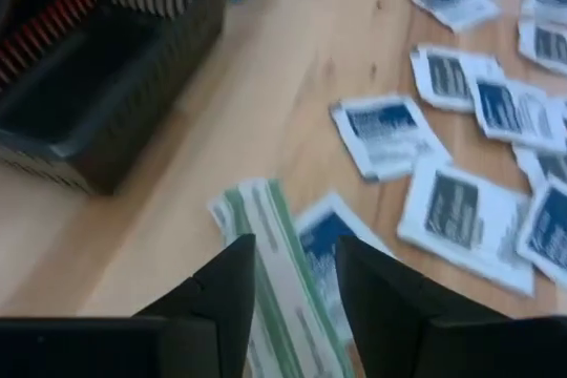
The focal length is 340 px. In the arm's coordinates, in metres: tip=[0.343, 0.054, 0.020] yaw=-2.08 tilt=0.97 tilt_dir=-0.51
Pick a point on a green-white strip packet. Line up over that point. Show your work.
Green-white strip packet: at (280, 252)
Going straight down, the gripper lands at: (293, 283)
Error right in the picture: about -0.004 m
Error up in the picture: about 0.014 m
Picture right, in the arm's axes = (cos(yaw), sin(yaw)) = (cos(-2.08), sin(-2.08)) = (-0.487, -0.873)
Picture up, in the arm's axes = (-sin(yaw), cos(yaw)) = (0.873, -0.487)
Move = error right * picture right + error up * picture up = -0.004 * (-0.487, -0.873) + 0.014 * (0.873, -0.487) = (0.014, -0.003) m
Target = tip + move = (0.343, 0.054) + (0.014, -0.003) = (0.357, 0.051) m
Distance to move = sqrt(0.014^2 + (-0.003)^2) = 0.014 m
Lined up before the move (within 0.02 m)? 0.014 < 0.02, so yes
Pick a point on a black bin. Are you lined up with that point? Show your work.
Black bin: at (76, 95)
Going straight down, the gripper lands at: (293, 283)
Error right in the picture: about -0.113 m
Error up in the picture: about 0.100 m
Picture right, in the arm's axes = (cos(yaw), sin(yaw)) = (cos(-2.08), sin(-2.08)) = (-0.487, -0.873)
Picture up, in the arm's axes = (-sin(yaw), cos(yaw)) = (0.873, -0.487)
Move = error right * picture right + error up * picture up = -0.113 * (-0.487, -0.873) + 0.100 * (0.873, -0.487) = (0.142, 0.050) m
Target = tip + move = (0.343, 0.054) + (0.142, 0.050) = (0.485, 0.104) m
Distance to move = sqrt(0.142^2 + 0.050^2) = 0.151 m
Lined up (within 0.02 m)? 0.151 >= 0.02, so no
